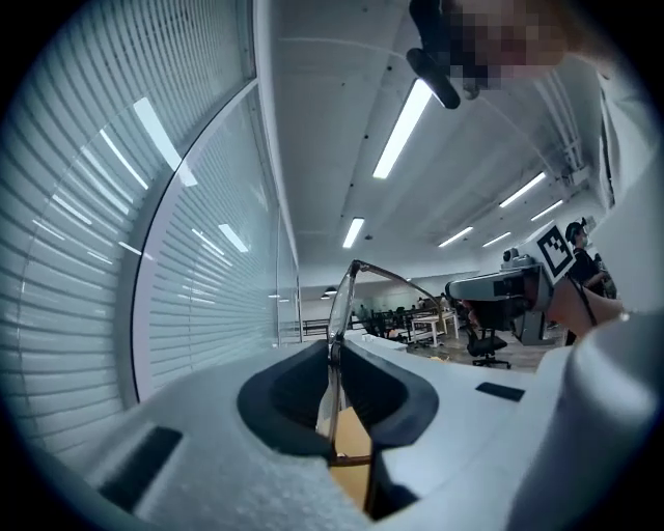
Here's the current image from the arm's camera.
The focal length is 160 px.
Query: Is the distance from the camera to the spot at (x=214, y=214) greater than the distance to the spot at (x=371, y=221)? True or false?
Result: False.
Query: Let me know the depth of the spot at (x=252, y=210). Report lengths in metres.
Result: 0.77 meters.
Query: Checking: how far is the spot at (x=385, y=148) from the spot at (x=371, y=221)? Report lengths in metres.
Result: 3.01 meters.
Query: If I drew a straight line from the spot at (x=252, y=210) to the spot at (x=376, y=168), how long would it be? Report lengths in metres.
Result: 1.66 meters.
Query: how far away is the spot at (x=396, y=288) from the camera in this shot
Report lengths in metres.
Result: 5.49 meters.
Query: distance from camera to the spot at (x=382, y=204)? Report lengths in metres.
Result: 3.73 meters.
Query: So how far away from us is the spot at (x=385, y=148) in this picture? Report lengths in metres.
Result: 1.47 meters.
